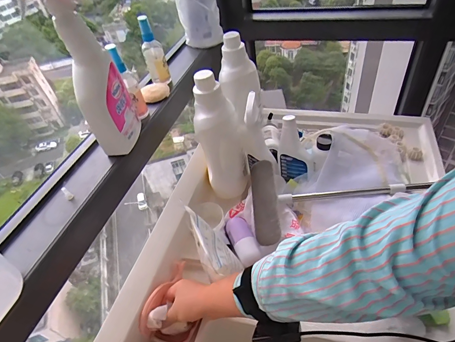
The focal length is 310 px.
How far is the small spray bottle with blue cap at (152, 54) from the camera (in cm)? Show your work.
Edge pixels: (140, 15), (163, 83)
Real size ≈ 15.3 cm
Size in pixels = √((163 - 140)² + (83 - 15)²) = 72 px
Distance from the camera = focal length · real size / size in pixels = 310 · 15.3 / 72 = 65.9 cm
